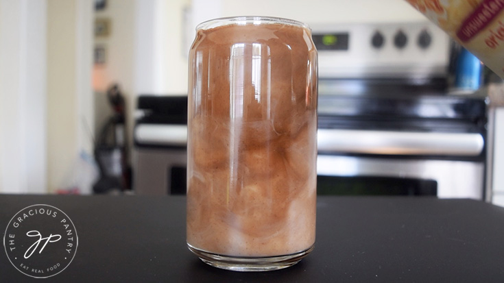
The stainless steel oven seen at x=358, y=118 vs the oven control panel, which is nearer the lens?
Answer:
The stainless steel oven is in front.
